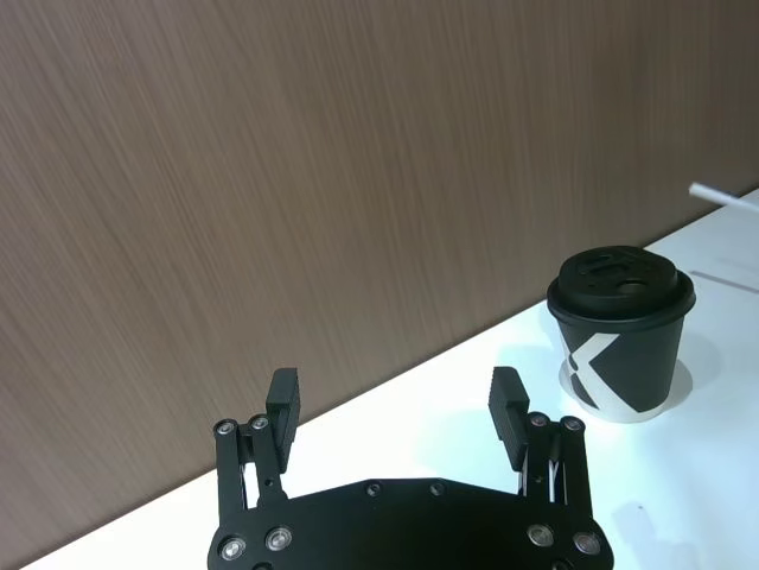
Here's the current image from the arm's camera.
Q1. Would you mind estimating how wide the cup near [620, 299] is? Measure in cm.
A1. 8.3 cm

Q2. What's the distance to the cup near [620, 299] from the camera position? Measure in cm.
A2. 28.7 cm

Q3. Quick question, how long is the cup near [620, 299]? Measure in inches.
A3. 4.9 in

